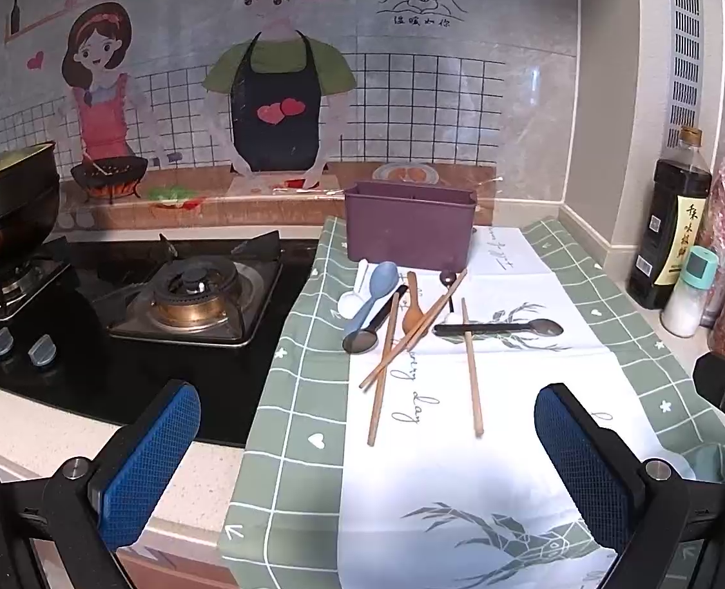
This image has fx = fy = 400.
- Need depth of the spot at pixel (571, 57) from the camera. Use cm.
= 54.3
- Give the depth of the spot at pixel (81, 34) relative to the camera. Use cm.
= 51.8
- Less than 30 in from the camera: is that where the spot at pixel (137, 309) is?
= Yes
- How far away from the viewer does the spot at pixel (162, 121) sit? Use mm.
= 631
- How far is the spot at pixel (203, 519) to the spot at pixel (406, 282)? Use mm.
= 396
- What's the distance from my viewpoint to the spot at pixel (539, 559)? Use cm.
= 21.7
